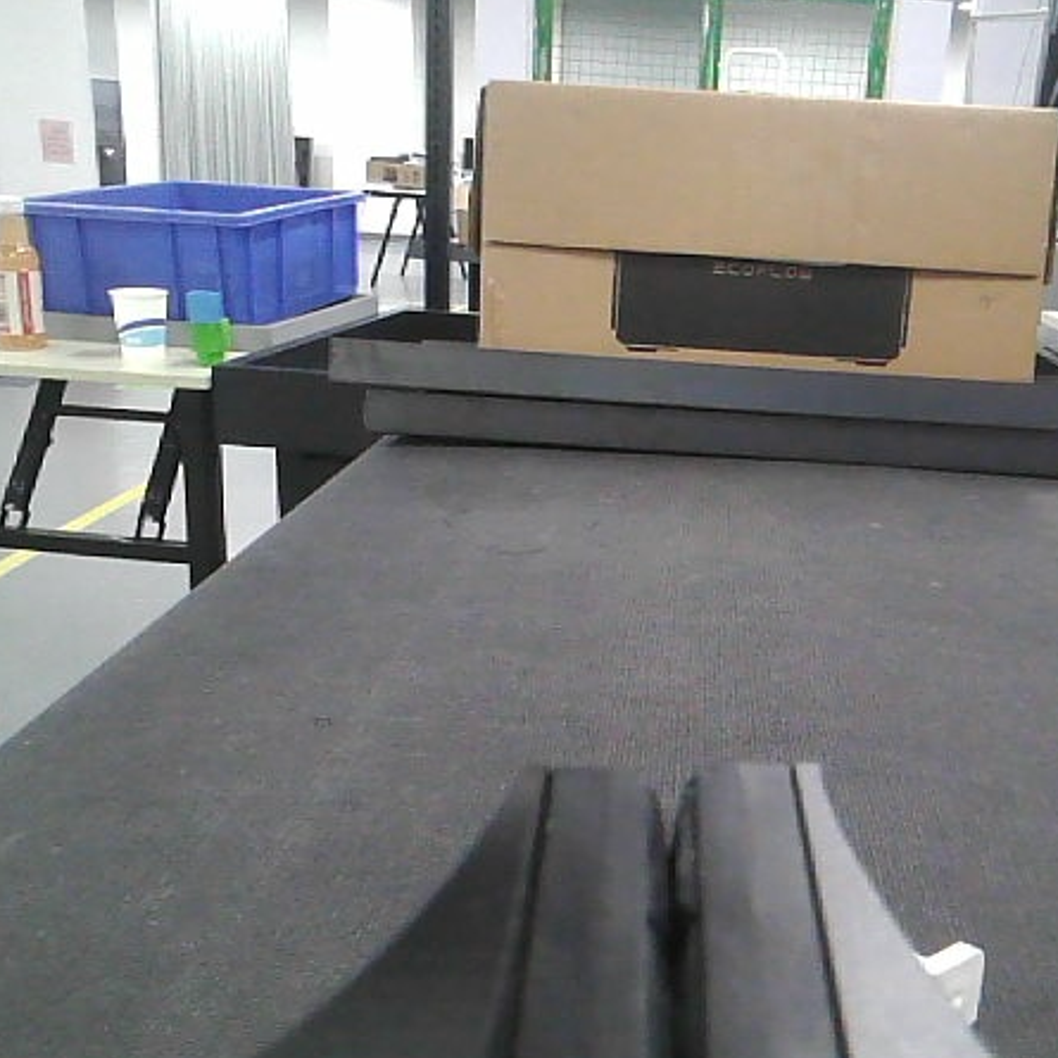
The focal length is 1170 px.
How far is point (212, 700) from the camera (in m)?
0.525
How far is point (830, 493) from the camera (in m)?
0.894
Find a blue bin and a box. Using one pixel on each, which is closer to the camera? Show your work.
Blue bin: at (276, 250), depth ≈ 162.3 cm
Box: at (700, 227), depth ≈ 95.1 cm
Compare the depths: 95.1 < 162.3
Answer: box
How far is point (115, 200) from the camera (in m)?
1.763
